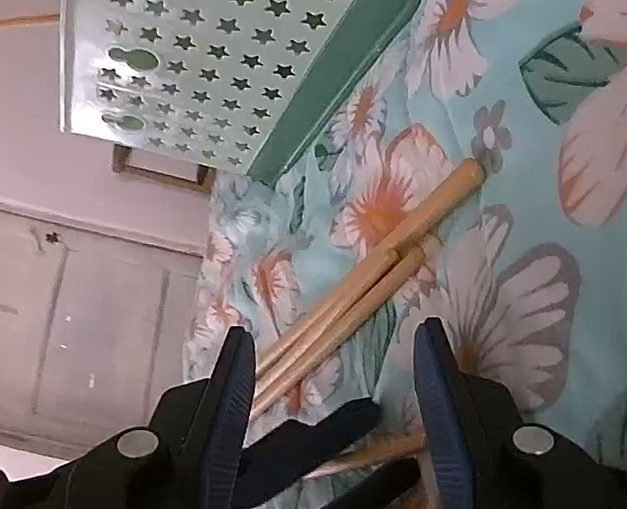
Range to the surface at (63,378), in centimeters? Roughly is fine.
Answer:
~177 centimeters
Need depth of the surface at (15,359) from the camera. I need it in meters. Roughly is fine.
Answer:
~1.71 meters
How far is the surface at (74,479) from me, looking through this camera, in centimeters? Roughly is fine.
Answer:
~7 centimeters
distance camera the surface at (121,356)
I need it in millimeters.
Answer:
~1876 millimeters
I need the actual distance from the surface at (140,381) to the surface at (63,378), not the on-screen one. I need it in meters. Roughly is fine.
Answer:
~0.28 meters
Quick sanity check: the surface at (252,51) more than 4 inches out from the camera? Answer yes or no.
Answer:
yes
